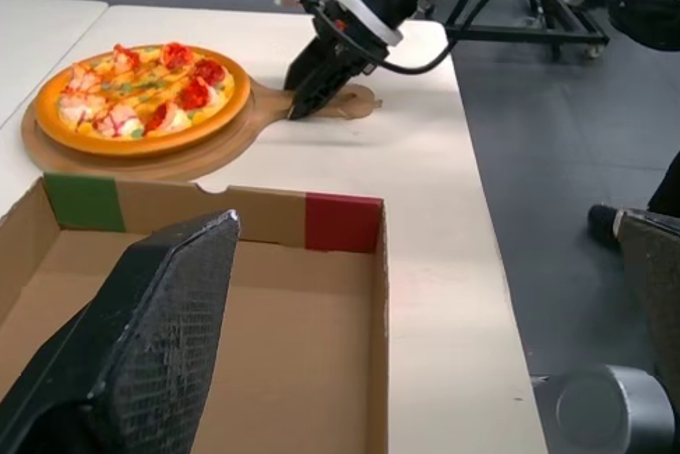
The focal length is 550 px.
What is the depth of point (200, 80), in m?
0.44
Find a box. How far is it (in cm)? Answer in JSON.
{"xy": [292, 429], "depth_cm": 26.4}
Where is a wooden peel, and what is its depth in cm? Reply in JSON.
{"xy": [268, 105], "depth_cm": 46.3}
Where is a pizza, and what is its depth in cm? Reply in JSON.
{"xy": [144, 91], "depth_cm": 42.7}
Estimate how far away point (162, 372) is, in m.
0.07
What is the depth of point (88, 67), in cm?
43.9
